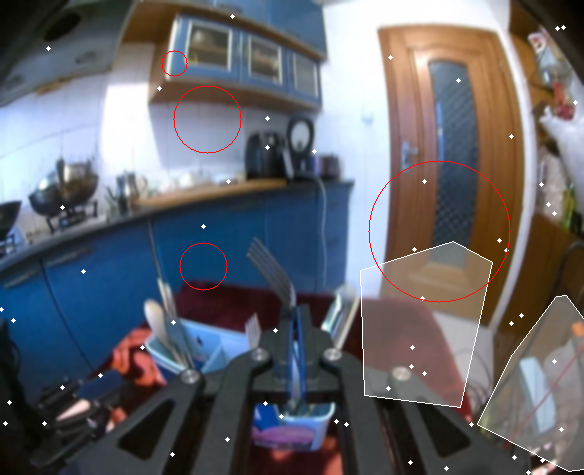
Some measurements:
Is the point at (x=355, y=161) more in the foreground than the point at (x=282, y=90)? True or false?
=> False
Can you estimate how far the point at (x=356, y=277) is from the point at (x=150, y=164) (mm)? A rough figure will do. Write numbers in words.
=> One thousand five hundred twenty-six millimetres
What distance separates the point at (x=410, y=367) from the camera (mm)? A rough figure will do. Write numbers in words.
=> Two hundred sixty-six millimetres
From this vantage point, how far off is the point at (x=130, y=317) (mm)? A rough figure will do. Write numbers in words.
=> Five hundred fifty-six millimetres
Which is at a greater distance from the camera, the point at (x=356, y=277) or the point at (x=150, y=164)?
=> The point at (x=356, y=277)
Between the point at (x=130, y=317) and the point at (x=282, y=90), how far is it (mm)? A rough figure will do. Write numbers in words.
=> One thousand three hundred twenty millimetres
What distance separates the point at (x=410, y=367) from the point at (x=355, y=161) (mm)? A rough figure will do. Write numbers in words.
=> One thousand three hundred fifty-seven millimetres
